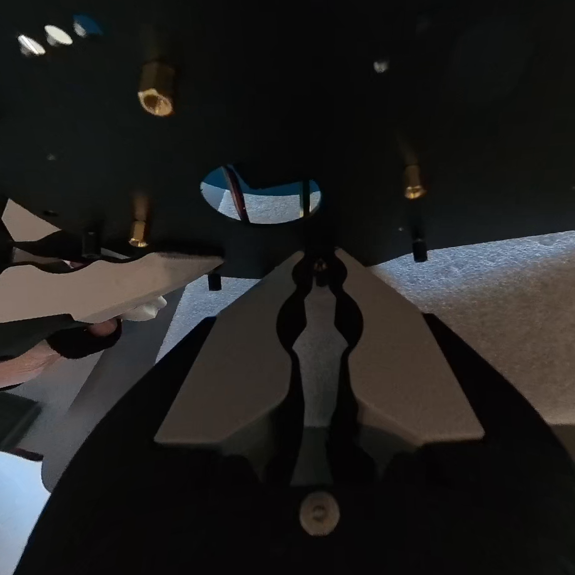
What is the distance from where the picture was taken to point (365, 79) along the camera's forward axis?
69 mm

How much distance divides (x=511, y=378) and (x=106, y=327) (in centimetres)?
18.8

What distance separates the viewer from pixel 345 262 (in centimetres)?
11.8

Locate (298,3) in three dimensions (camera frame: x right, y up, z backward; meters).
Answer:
(0.003, 0.049, -0.057)

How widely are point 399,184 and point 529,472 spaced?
0.082m

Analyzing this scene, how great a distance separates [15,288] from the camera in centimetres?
15.6

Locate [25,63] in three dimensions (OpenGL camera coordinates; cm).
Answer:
(-5.0, 4.4, -7.2)

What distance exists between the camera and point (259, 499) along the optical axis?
0.053 metres

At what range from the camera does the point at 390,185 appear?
10.4 cm

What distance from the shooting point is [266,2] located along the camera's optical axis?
0.057m

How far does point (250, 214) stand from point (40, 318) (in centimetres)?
9.8

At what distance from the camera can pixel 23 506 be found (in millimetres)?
250

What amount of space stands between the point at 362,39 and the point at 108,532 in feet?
0.309

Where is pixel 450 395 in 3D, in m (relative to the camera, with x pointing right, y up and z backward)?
(0.036, -0.023, -0.069)

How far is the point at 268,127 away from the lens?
3.28 inches

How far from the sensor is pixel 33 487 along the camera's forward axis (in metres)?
0.260
